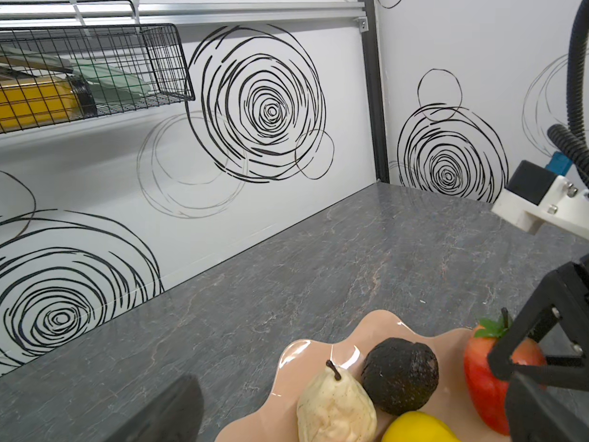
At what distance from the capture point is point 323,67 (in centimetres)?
76.9

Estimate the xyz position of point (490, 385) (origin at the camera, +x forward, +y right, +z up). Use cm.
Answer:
(21.4, 14.3, -11.2)

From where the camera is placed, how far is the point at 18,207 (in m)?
0.559

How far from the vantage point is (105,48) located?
52.5 centimetres

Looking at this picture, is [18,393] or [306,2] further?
[306,2]

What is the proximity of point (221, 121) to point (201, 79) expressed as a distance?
80 mm

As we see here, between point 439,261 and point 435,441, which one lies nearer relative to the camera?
point 435,441

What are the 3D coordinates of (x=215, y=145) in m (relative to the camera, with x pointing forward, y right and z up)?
(0.682, -0.151, 0.143)

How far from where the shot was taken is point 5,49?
37.0 cm

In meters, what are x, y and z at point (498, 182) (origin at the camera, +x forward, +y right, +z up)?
(0.652, 0.467, 0.081)

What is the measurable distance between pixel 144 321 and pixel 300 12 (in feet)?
2.051

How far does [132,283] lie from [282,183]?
34.4 cm

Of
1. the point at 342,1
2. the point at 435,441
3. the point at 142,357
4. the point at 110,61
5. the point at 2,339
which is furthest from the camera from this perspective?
the point at 342,1

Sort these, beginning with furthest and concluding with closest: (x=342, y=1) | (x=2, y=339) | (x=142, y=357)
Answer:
(x=342, y=1), (x=2, y=339), (x=142, y=357)

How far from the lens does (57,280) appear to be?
1.962 feet

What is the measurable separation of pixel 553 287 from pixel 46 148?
2.180 feet

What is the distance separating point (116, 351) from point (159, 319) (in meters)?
0.064

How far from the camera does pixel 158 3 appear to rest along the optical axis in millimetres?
546

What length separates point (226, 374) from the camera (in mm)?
422

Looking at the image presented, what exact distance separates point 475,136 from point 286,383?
63.4 cm

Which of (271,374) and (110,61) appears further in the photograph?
(110,61)

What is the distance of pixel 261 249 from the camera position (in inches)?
27.19

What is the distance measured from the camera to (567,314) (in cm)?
16.3
